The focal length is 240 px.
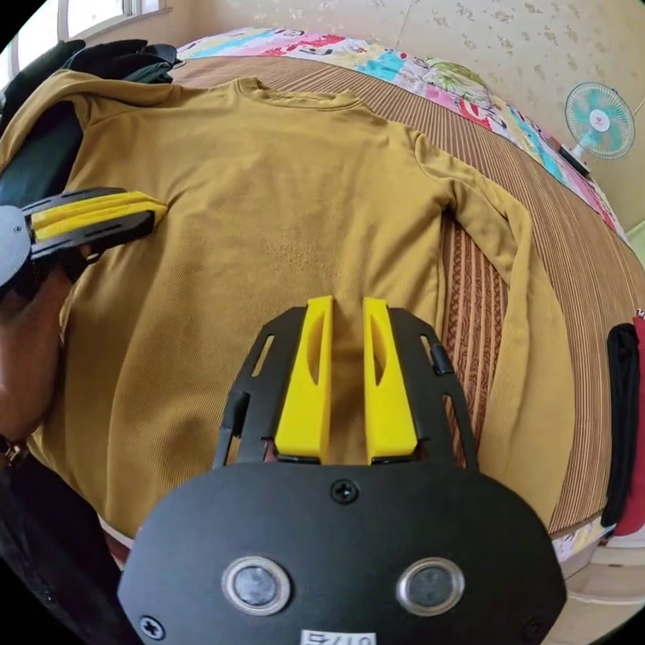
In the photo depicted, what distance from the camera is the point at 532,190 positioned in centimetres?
38.2

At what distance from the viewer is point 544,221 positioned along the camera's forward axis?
0.339 m

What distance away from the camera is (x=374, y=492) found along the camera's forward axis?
46mm

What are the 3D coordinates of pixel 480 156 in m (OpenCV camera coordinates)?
(0.356, -0.377, 0.385)

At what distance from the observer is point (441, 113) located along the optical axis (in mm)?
458

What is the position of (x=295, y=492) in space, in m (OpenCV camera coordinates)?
(-0.007, 0.039, 0.048)

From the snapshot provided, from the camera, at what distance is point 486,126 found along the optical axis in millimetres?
536

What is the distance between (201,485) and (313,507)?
0.028 metres

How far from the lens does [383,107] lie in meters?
0.399

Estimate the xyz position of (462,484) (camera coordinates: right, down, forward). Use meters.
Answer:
(0.033, 0.040, 0.044)

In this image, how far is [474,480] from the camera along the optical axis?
44mm

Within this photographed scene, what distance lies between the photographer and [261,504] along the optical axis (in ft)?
0.150

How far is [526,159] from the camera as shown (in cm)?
46.8
